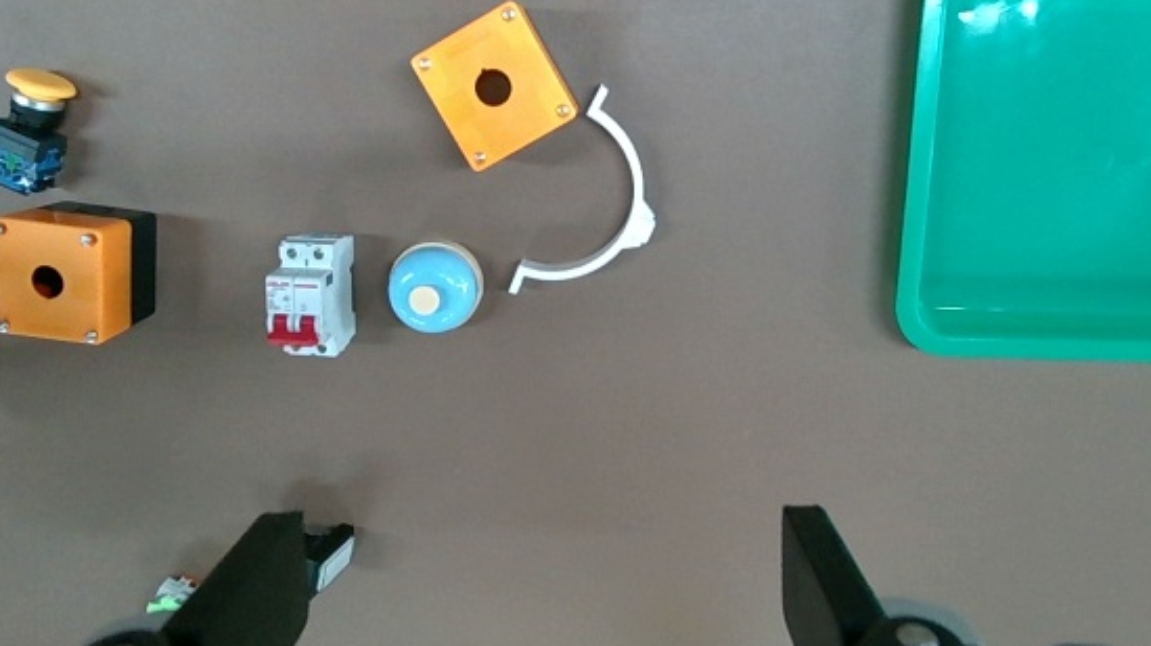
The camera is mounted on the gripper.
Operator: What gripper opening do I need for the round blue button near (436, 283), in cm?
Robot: Close to 6.1cm.
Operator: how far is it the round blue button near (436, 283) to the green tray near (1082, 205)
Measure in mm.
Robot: It comes to 437mm.
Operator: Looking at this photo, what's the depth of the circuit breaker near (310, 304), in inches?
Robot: The depth is 20.0in.
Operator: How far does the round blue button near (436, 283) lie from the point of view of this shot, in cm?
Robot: Around 53.3cm.
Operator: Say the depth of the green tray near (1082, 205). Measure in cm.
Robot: It's 54.3cm away.
